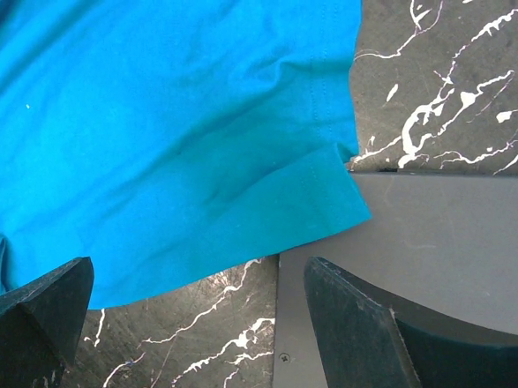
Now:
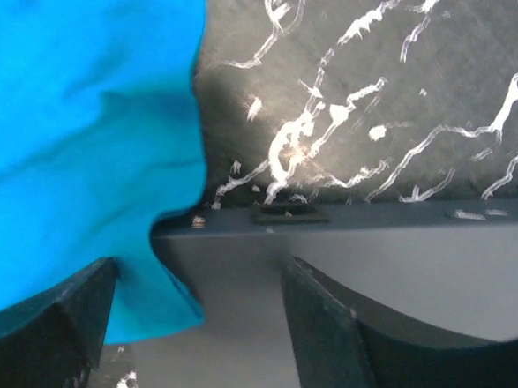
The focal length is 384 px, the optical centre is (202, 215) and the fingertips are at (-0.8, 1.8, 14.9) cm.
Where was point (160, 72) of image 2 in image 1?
[328, 49]
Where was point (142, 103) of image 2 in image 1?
[309, 73]
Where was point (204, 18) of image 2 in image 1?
[361, 16]
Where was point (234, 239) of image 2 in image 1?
[378, 178]
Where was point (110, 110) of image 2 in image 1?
[284, 78]
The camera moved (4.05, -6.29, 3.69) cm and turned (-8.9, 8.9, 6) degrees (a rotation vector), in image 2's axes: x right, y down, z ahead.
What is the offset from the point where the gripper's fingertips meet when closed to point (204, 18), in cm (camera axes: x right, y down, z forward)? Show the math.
In image 1: (361, 16)
Lens distortion: small
Without the rotation = (361, 16) rotated by (8.9, -8.9, -6) degrees = (282, -68)
Disparity in y = -68 - 18 = -86 px
Pixels from centre = -68 - 215 = -283 px
Depth = (focal length * move down - pixels from centre * move ahead) / disparity = (384 * (-6.29) - (-283) * 3.69) / (-86) = (-2415.36 - (-1044.27)) / (-86) = -1371.09 / (-86) = 15.9 cm
Right of the camera = (x - centre x) * depth / focal length = (204 - 202) * 15.9 / 384 = 0.1 cm
Down from the camera = (y - centre y) * depth / focal length = (18 - 215) * 15.9 / 384 = -8.2 cm
Offset = (right, down, depth) - fingertips = (0.1, -8.2, 15.9) - (-0.8, 1.8, 14.9) = (0.9, -10.0, 1.0) cm
Would closing now pinch that exact spot? no
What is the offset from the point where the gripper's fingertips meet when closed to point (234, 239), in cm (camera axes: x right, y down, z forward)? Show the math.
In image 1: (378, 178)
Lens distortion: small
Without the rotation = (378, 178) rotated by (8.9, -8.9, -6) degrees = (307, 105)
Disparity in y = 105 - 239 = -134 px
Pixels from centre = 105 - 215 = -110 px
Depth = (focal length * move down - pixels from centre * move ahead) / disparity = (384 * (-6.29) - (-110) * 3.69) / (-134) = (-2415.36 - (-405.9)) / (-134) = -2009.46 / (-134) = 15.0 cm
Right of the camera = (x - centre x) * depth / focal length = (234 - 202) * 15.0 / 384 = 1.2 cm
Down from the camera = (y - centre y) * depth / focal length = (239 - 215) * 15.0 / 384 = 0.9 cm
Offset = (right, down, depth) - fingertips = (1.2, 0.9, 15.0) - (-0.8, 1.8, 14.9) = (2.0, -0.9, 0.1) cm
Would closing now pinch that exact spot? maybe
